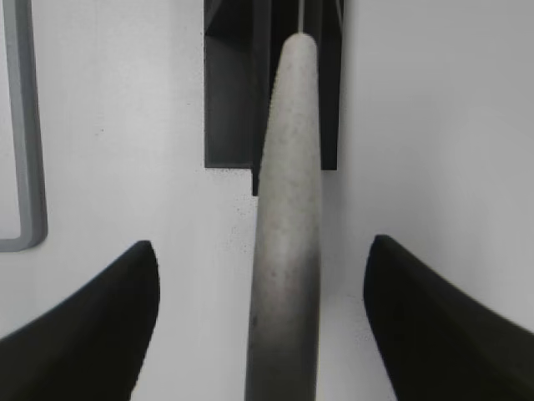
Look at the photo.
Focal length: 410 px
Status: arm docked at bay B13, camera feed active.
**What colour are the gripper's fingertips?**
Black or very dark grey.

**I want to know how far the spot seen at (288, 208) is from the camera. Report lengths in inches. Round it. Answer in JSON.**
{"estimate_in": 4}

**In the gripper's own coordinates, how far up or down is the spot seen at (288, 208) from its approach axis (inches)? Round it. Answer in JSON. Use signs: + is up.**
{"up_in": 1}

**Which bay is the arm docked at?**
The arm is docked at bay B13.

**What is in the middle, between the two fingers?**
It is a long, grey, rod-like object that tapers to a rounded tip.

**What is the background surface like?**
It is a plain, smooth, pale grey or white surface.

